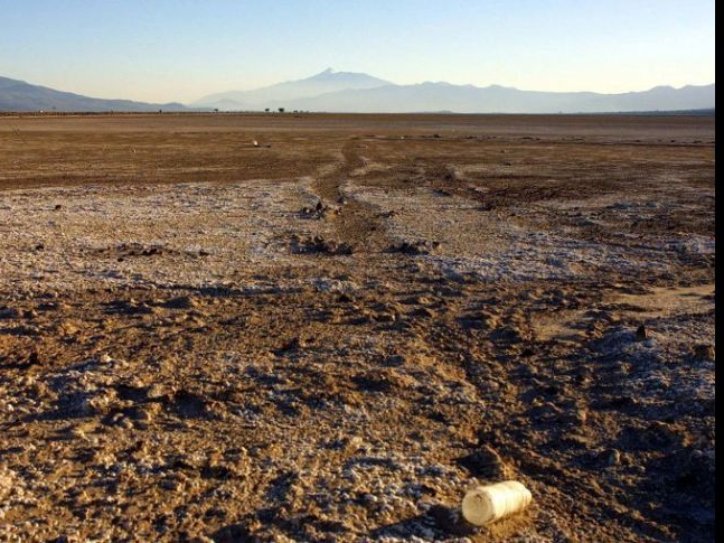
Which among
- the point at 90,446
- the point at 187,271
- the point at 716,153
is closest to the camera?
the point at 716,153

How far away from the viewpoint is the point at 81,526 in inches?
127

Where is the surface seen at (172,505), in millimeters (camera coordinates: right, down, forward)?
(-900, 1113, 3406)

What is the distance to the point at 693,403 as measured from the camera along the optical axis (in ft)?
15.1

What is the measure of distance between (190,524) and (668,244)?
338 inches

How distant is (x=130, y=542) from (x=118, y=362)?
238 cm

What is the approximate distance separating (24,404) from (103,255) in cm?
467

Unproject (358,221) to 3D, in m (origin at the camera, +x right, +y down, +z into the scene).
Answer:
(-0.06, -0.82, 11.73)

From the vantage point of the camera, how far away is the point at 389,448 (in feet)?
13.4

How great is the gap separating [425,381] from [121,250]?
18.7 feet

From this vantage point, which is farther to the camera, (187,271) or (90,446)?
(187,271)

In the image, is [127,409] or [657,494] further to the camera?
[127,409]

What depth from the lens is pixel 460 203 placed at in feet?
45.8

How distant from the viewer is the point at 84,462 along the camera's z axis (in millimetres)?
3823

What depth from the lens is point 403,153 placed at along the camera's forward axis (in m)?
26.8

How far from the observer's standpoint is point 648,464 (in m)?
3.93

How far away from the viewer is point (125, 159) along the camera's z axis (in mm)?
23473

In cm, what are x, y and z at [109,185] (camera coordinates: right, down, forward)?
(-575, -196, 1626)

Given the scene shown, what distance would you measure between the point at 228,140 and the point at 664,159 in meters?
20.1

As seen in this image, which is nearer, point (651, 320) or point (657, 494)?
point (657, 494)

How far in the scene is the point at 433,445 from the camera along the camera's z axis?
4130 millimetres

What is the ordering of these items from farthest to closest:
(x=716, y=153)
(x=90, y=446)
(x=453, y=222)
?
1. (x=453, y=222)
2. (x=90, y=446)
3. (x=716, y=153)

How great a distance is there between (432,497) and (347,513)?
1.45 ft
